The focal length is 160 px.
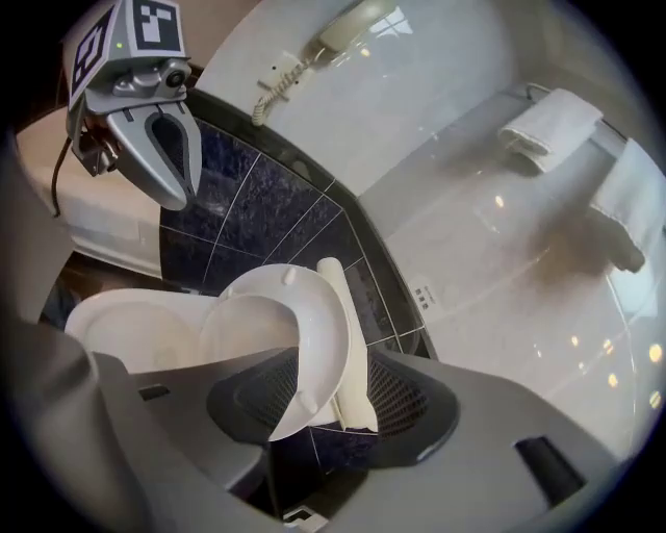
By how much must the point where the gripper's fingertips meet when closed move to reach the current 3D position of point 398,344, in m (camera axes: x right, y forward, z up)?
(0.151, 0.216, -0.108)

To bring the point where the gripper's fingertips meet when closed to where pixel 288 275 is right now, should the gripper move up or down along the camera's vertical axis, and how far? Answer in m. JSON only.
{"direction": "up", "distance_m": 0.048}

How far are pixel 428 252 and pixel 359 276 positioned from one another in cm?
19.4

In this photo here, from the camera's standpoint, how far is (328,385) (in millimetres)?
185

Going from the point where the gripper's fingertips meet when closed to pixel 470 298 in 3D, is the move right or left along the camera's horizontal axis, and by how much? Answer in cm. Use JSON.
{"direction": "right", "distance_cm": 27.1}

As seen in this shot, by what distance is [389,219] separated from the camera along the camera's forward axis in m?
0.42

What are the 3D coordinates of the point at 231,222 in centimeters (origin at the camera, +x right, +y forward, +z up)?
(-35.9, 48.3, 17.7)

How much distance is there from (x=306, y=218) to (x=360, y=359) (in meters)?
0.49

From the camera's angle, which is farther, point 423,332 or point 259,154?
point 259,154

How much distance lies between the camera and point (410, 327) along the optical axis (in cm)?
31.3

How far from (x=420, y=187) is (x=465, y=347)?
1.297ft

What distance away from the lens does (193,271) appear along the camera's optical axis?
618 millimetres

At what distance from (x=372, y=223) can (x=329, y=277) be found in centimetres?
20.9

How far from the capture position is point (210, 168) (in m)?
0.32

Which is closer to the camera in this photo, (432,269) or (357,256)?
(432,269)

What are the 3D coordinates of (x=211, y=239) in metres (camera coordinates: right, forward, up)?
(-0.474, 0.517, 0.127)

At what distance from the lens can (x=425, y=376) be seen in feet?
0.20

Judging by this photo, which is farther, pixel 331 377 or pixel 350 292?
pixel 350 292

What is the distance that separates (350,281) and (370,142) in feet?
1.37

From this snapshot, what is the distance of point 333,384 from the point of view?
0.18m

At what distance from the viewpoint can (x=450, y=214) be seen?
0.30m

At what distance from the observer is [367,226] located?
18.35 inches

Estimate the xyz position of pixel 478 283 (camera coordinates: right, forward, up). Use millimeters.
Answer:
(279, 241, -21)

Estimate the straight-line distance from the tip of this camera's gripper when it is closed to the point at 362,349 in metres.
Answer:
0.28

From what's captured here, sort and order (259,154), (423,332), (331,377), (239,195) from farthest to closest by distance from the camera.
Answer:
(239,195) → (259,154) → (423,332) → (331,377)

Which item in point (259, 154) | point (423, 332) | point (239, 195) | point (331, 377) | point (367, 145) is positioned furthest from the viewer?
point (239, 195)

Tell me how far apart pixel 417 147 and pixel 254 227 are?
24.64 inches
